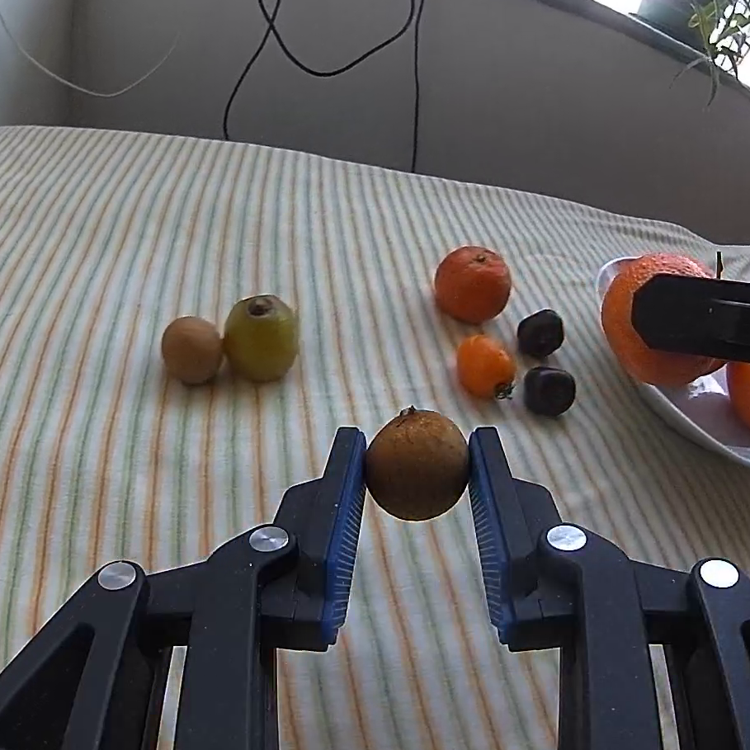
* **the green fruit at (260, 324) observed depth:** 18.6 cm
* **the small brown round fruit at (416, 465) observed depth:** 10.9 cm
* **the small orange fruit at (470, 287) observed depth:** 24.8 cm
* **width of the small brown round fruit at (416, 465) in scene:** 2.6 cm
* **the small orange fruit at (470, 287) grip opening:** 3.9 cm
